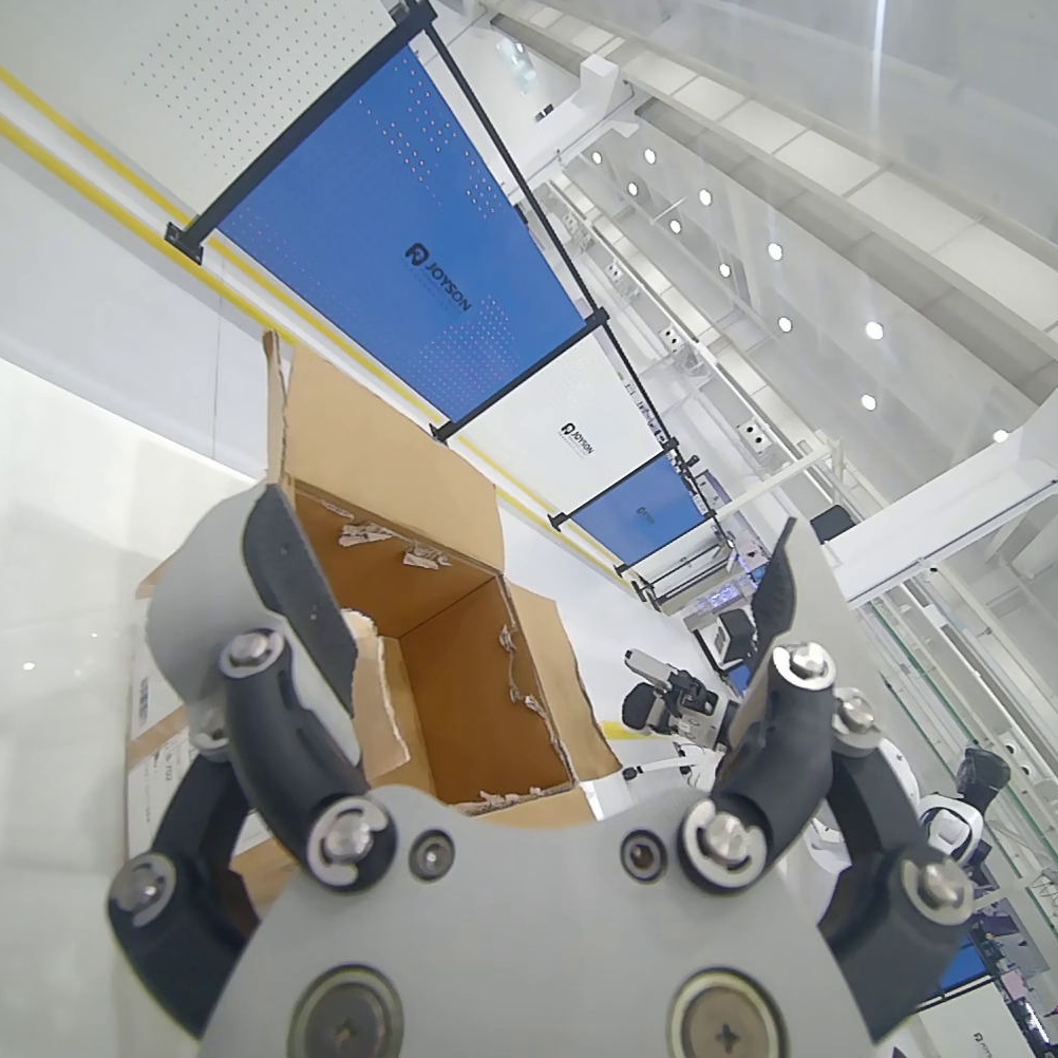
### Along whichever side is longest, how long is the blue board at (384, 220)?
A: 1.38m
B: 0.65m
A: 1.38m

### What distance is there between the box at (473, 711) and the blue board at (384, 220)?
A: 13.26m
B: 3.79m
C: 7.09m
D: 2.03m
D: 2.03m

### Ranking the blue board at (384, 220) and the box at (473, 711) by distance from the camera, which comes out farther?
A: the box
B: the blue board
B: the blue board

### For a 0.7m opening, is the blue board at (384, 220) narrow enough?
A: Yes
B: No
B: No

